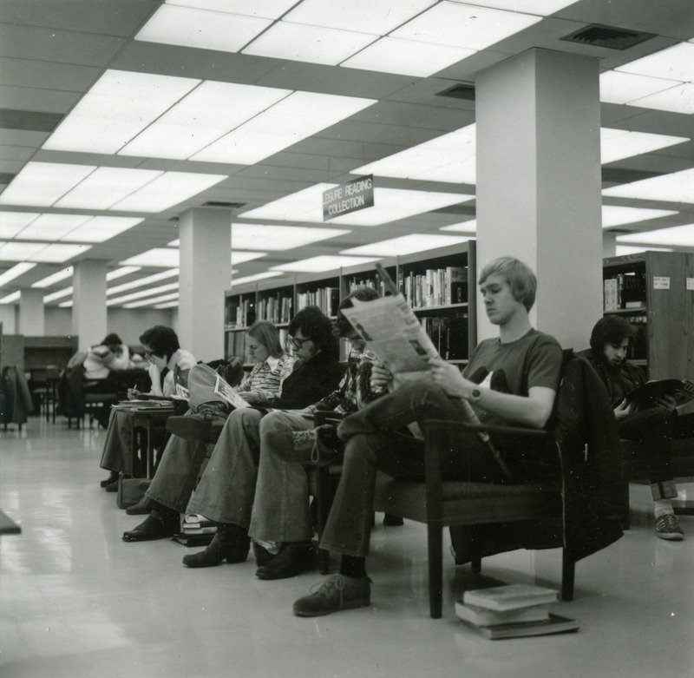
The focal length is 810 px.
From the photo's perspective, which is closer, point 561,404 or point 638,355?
point 561,404

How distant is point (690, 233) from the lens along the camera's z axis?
11492 mm

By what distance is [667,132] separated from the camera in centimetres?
652

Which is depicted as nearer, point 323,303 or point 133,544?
point 133,544

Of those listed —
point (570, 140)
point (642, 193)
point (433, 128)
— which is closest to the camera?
point (570, 140)

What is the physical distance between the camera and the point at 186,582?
2.95m

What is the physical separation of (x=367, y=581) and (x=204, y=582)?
68 centimetres

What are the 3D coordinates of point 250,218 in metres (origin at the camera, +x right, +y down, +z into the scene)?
(-1.23, -1.53, 10.32)

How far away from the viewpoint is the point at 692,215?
10195 mm

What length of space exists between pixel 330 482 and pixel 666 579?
129cm

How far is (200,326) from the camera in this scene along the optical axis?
392 inches

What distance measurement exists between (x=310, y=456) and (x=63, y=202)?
7132 mm

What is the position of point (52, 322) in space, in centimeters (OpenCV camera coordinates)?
(-923, -52, 2550)

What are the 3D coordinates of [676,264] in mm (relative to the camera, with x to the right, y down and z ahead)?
(2131, -483, 5266)

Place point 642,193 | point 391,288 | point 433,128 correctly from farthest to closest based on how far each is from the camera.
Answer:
point 642,193
point 433,128
point 391,288

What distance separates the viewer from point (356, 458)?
2.59m

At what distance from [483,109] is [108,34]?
7.58 ft

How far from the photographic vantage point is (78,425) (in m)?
10.3

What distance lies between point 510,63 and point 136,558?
3.58m

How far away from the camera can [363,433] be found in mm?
2625

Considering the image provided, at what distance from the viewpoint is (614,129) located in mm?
6465

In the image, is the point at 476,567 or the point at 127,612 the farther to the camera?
the point at 476,567

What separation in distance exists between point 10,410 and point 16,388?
12.7 inches
